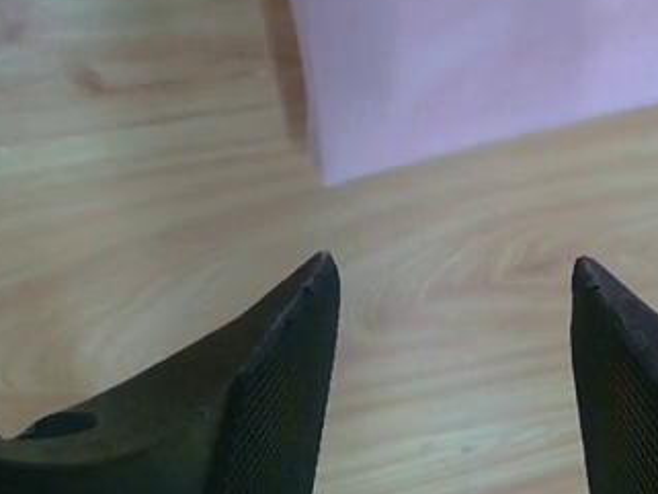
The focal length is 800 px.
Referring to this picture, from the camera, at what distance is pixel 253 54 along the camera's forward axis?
19.4 centimetres

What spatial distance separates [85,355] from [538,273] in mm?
141

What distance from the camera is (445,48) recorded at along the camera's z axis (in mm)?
177

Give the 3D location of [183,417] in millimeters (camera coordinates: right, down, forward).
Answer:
(-14, 16, 82)

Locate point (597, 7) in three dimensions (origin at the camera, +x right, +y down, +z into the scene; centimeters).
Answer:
(6.3, -5.6, 17.7)

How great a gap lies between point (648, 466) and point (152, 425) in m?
0.05

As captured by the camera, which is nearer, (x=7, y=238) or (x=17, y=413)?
(x=7, y=238)

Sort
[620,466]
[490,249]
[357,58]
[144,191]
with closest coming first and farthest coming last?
[620,466]
[357,58]
[144,191]
[490,249]

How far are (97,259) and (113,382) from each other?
4.8 cm

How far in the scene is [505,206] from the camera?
0.790ft

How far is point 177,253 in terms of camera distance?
22.8 cm

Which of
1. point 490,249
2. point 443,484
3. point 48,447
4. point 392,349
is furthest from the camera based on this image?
point 443,484

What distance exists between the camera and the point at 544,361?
29.3cm

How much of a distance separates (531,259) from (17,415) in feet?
0.53

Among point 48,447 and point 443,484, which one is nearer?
point 48,447

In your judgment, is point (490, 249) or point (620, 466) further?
point (490, 249)

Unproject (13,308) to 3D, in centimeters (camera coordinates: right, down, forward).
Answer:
(-8.2, 1.6, 23.0)

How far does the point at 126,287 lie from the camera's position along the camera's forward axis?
0.23m

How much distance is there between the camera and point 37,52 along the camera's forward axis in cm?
18.5

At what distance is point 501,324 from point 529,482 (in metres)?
0.10

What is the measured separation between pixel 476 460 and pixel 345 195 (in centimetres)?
14.9

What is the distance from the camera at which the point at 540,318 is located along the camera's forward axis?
0.908 ft

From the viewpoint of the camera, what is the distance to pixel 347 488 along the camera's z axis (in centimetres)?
31.5
